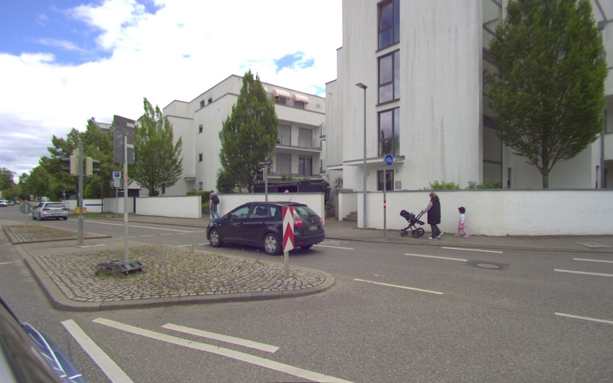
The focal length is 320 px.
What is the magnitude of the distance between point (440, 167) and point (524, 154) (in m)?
4.31

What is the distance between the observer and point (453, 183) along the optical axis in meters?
13.7

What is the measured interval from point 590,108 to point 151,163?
29014mm

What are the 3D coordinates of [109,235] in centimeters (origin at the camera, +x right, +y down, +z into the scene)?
(-859, 195, 1418)

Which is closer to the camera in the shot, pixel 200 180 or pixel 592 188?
pixel 592 188

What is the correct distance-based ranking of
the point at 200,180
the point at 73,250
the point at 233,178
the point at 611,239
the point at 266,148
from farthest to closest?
1. the point at 200,180
2. the point at 233,178
3. the point at 266,148
4. the point at 611,239
5. the point at 73,250

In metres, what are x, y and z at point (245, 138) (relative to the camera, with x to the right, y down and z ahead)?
(-3.75, -3.29, 21.03)

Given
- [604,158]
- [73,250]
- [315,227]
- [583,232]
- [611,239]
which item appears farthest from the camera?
[604,158]

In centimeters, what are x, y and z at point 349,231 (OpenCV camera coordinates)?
(122, 104, 821)

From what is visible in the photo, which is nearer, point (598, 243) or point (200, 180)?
point (598, 243)

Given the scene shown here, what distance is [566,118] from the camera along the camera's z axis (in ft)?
36.1

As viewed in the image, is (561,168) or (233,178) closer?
(561,168)

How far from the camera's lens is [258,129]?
21.4 m

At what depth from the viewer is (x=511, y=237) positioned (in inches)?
423

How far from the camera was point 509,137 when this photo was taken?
12.4 m

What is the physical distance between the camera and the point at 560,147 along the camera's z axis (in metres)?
11.9

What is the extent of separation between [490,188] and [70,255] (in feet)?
42.9

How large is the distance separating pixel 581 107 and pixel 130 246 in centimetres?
1578

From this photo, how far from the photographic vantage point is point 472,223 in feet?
36.8

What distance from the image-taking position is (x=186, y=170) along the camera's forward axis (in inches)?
1432

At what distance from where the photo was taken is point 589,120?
435 inches

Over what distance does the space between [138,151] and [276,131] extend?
1452 cm

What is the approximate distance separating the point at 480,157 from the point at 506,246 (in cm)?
483
